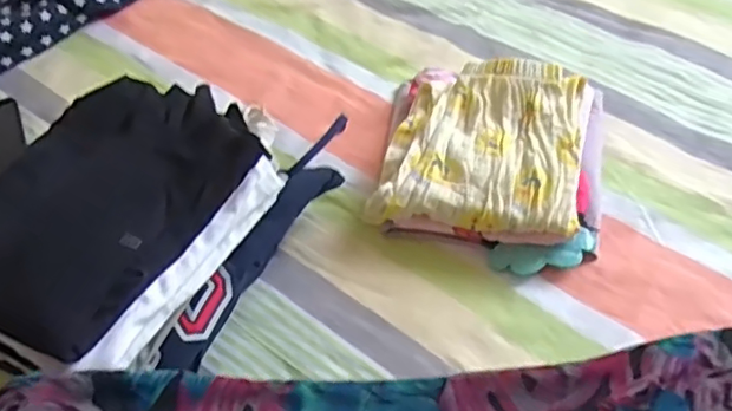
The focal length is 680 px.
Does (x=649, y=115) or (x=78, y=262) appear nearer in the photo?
(x=78, y=262)

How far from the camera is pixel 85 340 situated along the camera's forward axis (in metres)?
0.553

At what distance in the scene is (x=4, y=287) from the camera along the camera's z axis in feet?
1.972

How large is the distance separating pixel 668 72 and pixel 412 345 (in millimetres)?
510

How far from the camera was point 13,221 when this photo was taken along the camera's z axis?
0.624m

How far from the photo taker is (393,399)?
23.65 inches

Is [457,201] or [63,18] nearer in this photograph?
[457,201]

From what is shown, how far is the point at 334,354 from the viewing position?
0.672m

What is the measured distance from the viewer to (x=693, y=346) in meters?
0.634

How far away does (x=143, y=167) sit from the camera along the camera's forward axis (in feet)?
2.127

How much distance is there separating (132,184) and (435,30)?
515 millimetres

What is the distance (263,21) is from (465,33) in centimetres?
30.1

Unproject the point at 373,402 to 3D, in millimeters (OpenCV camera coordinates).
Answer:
(7, 174, 598)

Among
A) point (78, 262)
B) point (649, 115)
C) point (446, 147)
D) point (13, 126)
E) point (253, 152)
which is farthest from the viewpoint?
point (13, 126)

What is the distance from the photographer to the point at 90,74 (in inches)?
38.07

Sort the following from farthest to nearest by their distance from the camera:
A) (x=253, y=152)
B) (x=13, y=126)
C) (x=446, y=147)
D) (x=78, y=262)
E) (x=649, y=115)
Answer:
1. (x=13, y=126)
2. (x=649, y=115)
3. (x=446, y=147)
4. (x=253, y=152)
5. (x=78, y=262)

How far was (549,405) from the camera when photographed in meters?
0.619

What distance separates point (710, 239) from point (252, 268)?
48.1 cm

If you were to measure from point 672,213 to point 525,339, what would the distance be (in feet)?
0.758

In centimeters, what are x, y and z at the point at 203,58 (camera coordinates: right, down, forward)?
(-23.1, -21.0, 96.6)

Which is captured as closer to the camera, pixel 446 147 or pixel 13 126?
pixel 446 147

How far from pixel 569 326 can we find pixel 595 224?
0.126 m

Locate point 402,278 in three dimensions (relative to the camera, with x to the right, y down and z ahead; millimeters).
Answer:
(38, 77, 720)
